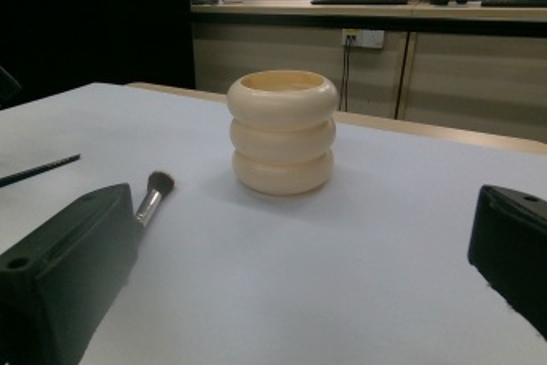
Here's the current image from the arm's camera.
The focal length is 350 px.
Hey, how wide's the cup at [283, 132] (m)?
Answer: 0.096 m
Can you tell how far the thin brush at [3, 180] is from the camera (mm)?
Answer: 368 mm
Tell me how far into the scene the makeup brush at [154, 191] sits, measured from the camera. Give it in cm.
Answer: 32.2 cm
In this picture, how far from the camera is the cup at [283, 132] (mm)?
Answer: 297 mm
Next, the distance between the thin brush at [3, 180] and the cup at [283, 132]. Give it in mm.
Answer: 307 mm
